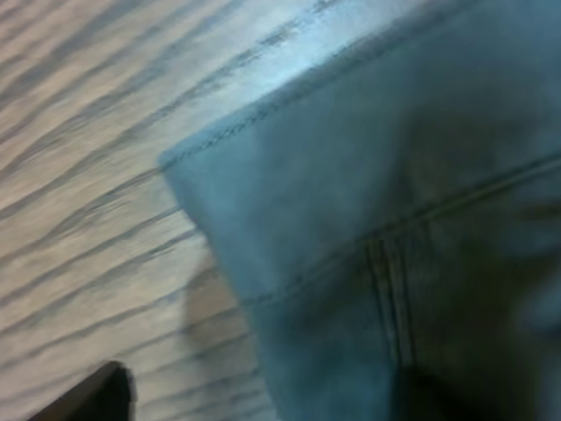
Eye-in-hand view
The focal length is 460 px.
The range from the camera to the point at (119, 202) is 11.8 centimetres.
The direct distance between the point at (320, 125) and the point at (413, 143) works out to 1.9 centimetres.
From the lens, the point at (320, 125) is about 9.4 centimetres away.
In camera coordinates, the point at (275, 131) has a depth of 9.6 centimetres.
